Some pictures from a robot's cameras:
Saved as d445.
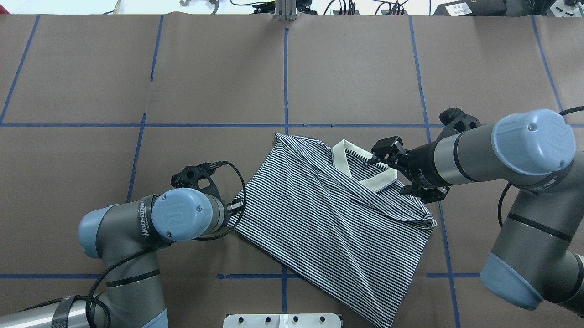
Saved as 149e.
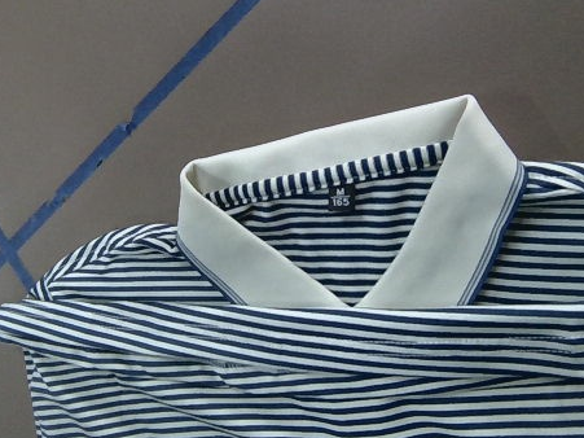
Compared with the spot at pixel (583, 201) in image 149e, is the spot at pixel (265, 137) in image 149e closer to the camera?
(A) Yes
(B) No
(B) No
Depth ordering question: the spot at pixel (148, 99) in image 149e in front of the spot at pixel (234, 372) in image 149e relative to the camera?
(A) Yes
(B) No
(B) No
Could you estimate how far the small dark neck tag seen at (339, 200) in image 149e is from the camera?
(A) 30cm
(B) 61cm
(A) 30cm
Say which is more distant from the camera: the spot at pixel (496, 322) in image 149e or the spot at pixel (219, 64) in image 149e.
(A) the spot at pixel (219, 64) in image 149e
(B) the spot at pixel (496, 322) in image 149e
(A) the spot at pixel (219, 64) in image 149e
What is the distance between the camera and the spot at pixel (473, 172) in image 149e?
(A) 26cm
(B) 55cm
(A) 26cm
